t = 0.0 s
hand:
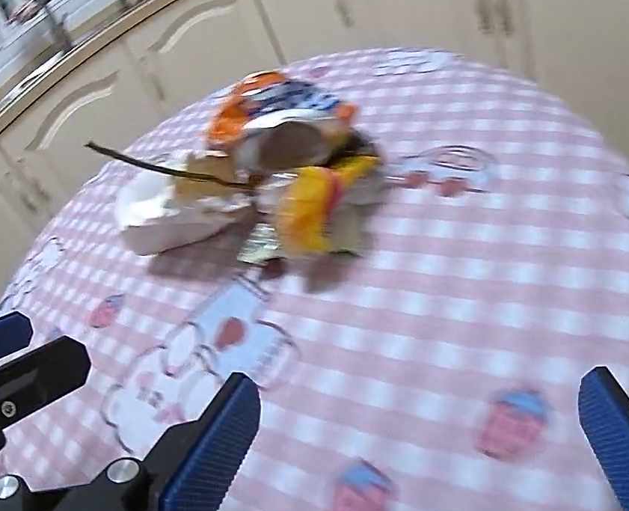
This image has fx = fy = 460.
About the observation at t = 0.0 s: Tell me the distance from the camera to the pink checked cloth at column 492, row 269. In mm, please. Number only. 207
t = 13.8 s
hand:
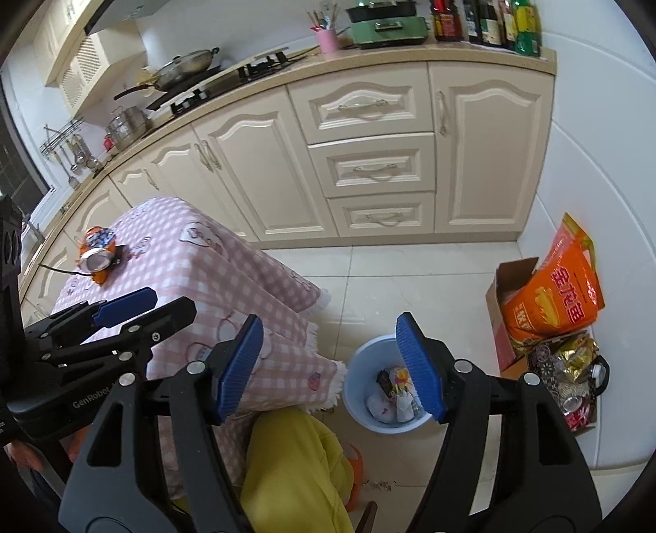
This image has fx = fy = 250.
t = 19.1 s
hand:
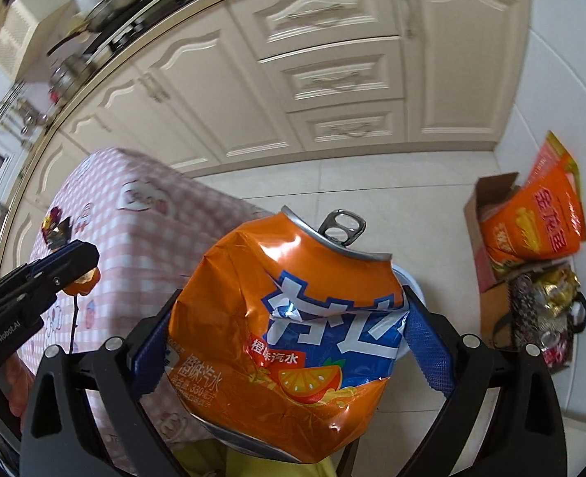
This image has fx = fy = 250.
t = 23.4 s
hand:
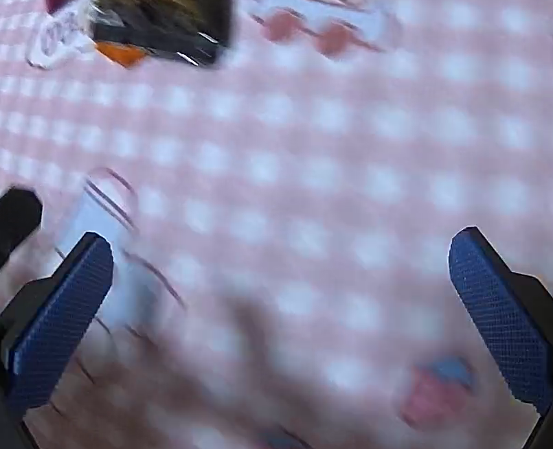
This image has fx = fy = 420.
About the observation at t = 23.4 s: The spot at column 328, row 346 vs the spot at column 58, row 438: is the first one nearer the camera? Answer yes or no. Yes.
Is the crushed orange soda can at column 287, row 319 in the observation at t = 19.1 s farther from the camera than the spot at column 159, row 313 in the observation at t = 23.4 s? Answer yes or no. No.
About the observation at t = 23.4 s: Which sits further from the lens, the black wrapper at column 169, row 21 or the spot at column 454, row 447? black wrapper at column 169, row 21
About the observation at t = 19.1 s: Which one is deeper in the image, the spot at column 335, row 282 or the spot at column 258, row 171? spot at column 258, row 171
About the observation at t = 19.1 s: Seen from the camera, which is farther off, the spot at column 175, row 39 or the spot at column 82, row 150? spot at column 82, row 150
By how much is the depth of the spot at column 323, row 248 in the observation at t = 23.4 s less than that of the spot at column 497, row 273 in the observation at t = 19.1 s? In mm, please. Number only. 431
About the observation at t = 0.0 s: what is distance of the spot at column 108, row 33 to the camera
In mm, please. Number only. 1041
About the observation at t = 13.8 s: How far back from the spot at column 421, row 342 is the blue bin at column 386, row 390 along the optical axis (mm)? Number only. 580
